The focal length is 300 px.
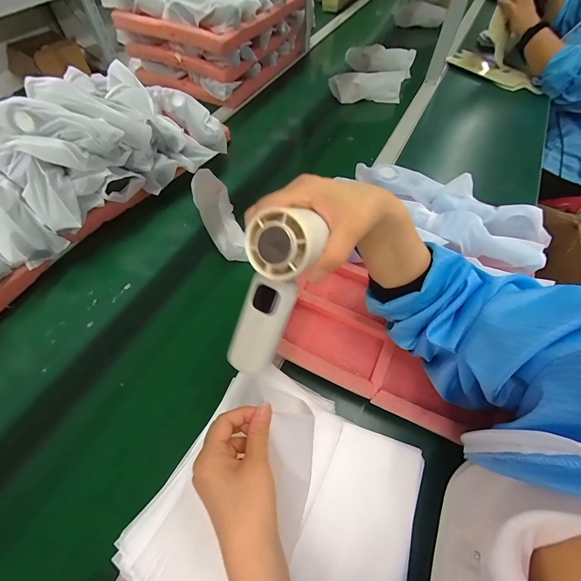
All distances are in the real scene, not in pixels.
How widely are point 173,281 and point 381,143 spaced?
787 mm

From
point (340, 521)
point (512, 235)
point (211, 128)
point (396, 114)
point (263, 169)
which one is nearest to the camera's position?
point (340, 521)

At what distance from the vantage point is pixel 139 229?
64.2 cm

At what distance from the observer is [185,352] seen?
1.799 ft

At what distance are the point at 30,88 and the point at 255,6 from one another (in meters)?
0.519

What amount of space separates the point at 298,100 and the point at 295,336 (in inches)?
38.78

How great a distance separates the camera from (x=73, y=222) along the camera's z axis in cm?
46.9

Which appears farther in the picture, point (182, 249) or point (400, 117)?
point (400, 117)

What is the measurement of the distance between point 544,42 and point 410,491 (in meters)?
1.240

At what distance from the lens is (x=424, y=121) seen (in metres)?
0.922

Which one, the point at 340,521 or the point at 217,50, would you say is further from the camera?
the point at 217,50

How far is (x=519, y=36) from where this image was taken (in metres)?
0.984

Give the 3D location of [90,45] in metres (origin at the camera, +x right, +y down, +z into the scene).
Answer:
(-1.360, -1.664, 2.048)

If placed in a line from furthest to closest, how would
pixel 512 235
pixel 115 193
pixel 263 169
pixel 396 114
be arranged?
pixel 263 169
pixel 396 114
pixel 115 193
pixel 512 235

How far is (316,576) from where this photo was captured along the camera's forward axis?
1.007 ft

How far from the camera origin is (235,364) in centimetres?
28.1

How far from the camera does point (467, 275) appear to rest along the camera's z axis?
0.325 m

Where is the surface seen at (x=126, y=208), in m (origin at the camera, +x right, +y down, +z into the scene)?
(-0.320, -0.161, 0.587)

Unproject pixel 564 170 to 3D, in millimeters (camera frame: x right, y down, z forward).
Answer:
(912, -398, 1002)

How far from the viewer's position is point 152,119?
57.2 centimetres

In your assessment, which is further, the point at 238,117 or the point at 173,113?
the point at 238,117

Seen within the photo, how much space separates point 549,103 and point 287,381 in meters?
1.180

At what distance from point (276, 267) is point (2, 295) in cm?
50.2
